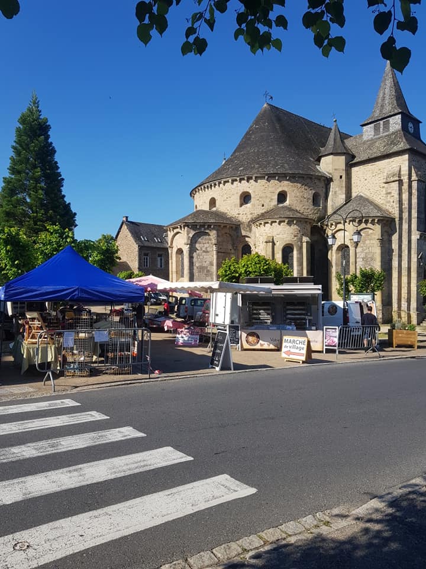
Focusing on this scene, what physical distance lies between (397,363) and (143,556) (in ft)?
41.1

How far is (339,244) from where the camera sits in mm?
33375

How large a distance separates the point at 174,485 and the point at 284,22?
4.32 m

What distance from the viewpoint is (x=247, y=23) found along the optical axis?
11.8 ft

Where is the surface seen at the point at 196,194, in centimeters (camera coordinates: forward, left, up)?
(3894, 141, 776)

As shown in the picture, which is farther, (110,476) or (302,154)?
(302,154)

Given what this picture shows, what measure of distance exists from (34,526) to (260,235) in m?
30.4

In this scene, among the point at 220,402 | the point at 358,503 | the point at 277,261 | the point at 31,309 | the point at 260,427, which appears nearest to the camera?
the point at 358,503

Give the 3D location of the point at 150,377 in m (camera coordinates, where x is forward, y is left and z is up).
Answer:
(10.56, 1.47, -2.17)

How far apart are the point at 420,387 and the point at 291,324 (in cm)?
962

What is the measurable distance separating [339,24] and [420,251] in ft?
109

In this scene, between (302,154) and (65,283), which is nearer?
(65,283)

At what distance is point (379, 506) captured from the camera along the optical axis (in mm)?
4078

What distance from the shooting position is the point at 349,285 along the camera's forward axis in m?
28.2

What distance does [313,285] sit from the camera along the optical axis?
18.4 metres

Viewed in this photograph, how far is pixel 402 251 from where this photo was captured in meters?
32.6

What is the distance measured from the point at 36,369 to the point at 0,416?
414 centimetres

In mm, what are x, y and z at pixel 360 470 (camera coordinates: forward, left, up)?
(4953, -1625, -2049)

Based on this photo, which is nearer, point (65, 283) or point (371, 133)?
point (65, 283)

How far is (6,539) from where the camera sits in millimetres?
3482

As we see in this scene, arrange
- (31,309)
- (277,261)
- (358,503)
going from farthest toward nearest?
(277,261) → (31,309) → (358,503)

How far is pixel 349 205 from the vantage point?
1330 inches

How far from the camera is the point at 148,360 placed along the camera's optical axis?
10789 mm
